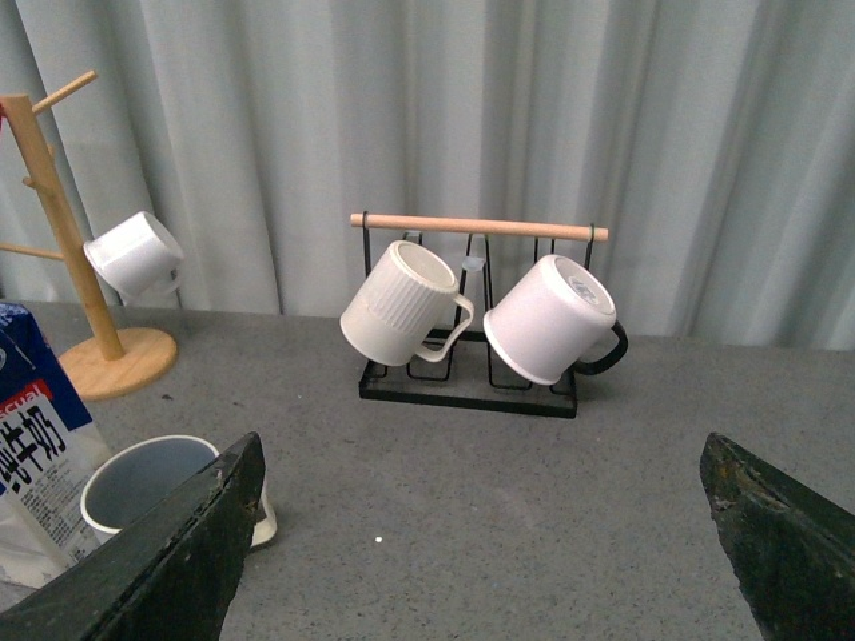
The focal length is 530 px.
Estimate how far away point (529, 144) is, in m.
0.616
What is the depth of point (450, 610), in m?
0.362
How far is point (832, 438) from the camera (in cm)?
50.9
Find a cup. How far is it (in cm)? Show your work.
Position in the image: (408, 293)
Opposite edges: (377, 361), (444, 262)
Size in pixels = sqrt((444 - 377)^2 + (361 - 262)^2) = 120 px
Actual size ≈ 11.3 cm
Distance from the camera = focal length * actual size / size in pixels = 530 * 11.3 / 120 = 49.9 cm
